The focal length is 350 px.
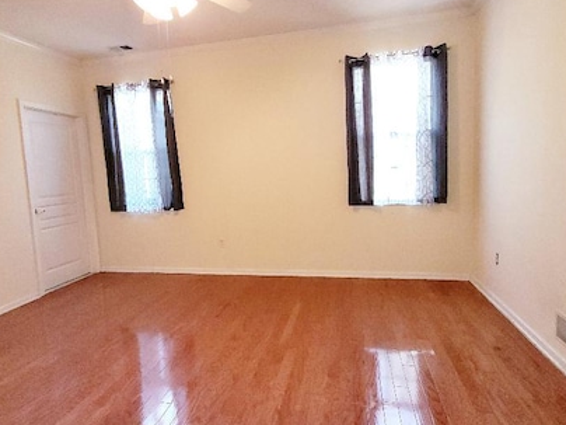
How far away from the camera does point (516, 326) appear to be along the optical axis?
2.64 meters

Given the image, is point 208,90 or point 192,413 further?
point 208,90

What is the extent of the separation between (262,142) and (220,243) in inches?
51.5

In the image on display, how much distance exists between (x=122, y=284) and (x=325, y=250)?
2.37 metres

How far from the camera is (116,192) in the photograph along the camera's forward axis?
4.28 metres

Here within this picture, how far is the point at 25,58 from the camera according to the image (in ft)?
11.5

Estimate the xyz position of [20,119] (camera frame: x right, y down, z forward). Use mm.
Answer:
(-2691, -950, 3433)

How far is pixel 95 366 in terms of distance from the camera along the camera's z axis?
2245 millimetres

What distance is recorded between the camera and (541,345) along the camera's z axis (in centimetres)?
230

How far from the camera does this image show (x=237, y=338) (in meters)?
2.57

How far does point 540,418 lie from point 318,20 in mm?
3447

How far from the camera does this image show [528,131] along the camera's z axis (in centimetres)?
242

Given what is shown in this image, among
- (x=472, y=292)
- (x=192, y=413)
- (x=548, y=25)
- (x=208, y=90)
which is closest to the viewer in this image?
(x=192, y=413)

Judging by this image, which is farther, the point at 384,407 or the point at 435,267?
the point at 435,267

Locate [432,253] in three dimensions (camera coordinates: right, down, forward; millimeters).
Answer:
(1550, 417, 3771)

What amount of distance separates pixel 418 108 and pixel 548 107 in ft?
4.81

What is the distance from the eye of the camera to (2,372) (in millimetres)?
2204

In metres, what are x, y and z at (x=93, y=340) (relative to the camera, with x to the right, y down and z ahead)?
(-1.45, 0.96, 2.62)

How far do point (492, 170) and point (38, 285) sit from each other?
15.1 ft

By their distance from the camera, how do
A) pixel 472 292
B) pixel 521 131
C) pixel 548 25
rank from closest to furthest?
pixel 548 25, pixel 521 131, pixel 472 292

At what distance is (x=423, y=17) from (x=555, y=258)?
101 inches

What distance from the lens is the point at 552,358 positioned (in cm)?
217

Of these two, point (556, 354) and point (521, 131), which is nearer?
point (556, 354)
